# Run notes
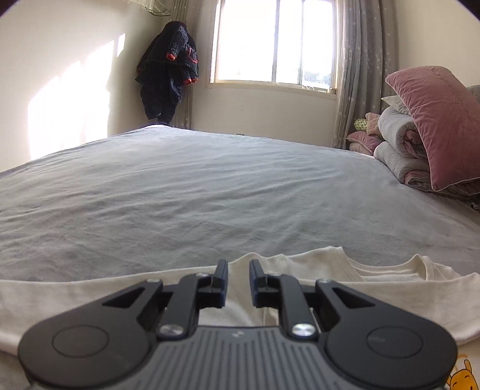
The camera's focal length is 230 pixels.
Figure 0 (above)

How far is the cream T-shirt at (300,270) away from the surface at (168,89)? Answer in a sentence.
The distance is about 223.9 centimeters.

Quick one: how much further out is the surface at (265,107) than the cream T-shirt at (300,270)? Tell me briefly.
205.0 centimeters.

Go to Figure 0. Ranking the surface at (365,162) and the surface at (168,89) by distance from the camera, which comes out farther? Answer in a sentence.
The surface at (168,89) is more distant.

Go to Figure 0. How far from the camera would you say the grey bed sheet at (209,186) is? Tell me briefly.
47.1 centimeters or so.

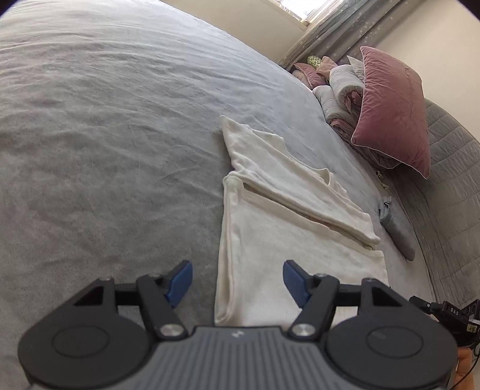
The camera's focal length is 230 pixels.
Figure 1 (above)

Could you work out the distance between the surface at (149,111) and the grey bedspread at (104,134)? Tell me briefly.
Just about 8.0 centimeters.

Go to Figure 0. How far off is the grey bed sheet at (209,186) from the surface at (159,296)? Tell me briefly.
approx 39.7 centimeters

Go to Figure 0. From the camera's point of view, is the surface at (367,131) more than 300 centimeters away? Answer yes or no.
No.

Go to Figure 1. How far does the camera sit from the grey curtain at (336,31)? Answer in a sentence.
The camera is 170.0 centimeters from the grey curtain at (336,31).

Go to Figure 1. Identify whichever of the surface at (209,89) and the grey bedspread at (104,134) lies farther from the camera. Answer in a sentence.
The surface at (209,89) is the more distant one.

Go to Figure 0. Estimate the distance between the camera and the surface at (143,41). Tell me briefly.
187.3 centimeters or so.

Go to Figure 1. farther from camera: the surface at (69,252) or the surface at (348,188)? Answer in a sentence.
My answer is the surface at (348,188).

